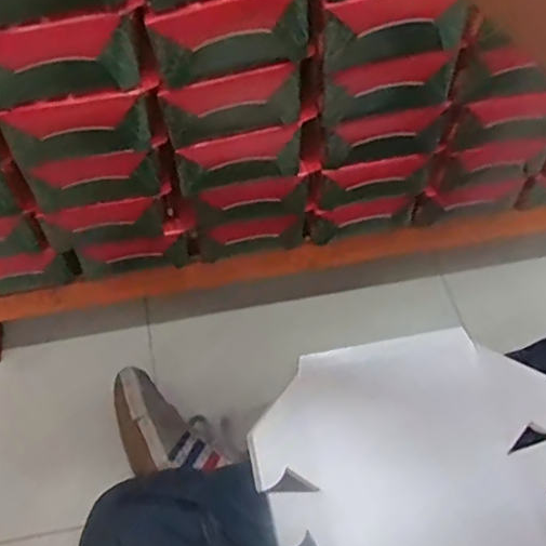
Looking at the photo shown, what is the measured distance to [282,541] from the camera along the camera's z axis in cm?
53.0

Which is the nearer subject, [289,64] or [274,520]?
[289,64]

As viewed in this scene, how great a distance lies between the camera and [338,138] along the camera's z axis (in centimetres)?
56.1

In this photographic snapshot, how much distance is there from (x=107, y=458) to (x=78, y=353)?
0.133 metres

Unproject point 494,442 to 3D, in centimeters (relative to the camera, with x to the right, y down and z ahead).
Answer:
(20.2, 15.4, 59.6)

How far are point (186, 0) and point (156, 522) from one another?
390mm

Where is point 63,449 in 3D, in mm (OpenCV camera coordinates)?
(-243, 201, 720)

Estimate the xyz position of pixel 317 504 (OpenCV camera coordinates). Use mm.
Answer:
(38, 202, 564)

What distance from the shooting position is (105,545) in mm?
502

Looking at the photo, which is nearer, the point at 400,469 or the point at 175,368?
the point at 400,469

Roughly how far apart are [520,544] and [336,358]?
0.722ft

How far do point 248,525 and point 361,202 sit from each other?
12.83 inches

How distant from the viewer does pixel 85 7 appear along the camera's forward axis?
398 mm

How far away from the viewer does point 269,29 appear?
0.434 m

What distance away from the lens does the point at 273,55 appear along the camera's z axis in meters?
0.461

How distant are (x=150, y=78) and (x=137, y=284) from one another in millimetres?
289

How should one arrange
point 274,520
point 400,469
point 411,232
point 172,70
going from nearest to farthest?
point 172,70, point 274,520, point 400,469, point 411,232

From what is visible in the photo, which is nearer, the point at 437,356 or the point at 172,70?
the point at 172,70

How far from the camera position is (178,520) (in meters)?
0.504

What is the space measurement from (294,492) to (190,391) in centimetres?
26.8

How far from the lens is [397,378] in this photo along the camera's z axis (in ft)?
2.050

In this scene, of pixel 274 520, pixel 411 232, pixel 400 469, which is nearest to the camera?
pixel 274 520

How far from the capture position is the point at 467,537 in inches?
22.31
